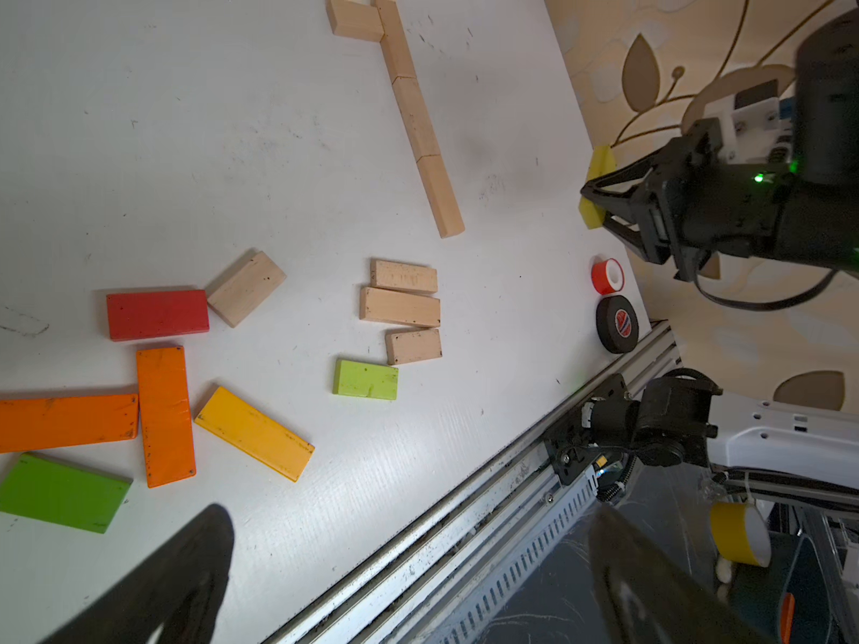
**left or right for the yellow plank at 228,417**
I'm going with left.

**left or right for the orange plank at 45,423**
I'm going with left.

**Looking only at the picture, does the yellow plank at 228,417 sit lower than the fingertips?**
No.

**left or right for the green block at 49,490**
I'm going with left.

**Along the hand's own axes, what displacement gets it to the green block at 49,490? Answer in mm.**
Measured from the fingertips in gripper coordinates, the green block at 49,490 lies 219 millimetres left, 95 millimetres down and 88 millimetres forward.

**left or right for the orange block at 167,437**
I'm going with left.

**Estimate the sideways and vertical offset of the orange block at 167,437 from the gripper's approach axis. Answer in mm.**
The gripper should go 169 millimetres left and 92 millimetres down.

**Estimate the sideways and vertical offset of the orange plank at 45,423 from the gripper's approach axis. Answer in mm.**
To center the orange plank at 45,423 on the tool axis, the gripper moves 225 millimetres left and 64 millimetres down.

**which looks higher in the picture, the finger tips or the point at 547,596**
The finger tips are higher in the picture.

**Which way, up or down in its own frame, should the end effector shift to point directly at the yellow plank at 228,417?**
To aim directly at the yellow plank at 228,417, the end effector must shift, in its own frame, down.

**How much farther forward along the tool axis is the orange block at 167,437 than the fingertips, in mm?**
It's 127 millimetres.

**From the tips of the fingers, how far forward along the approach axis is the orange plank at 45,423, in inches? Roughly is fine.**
About 4 inches along the axis.

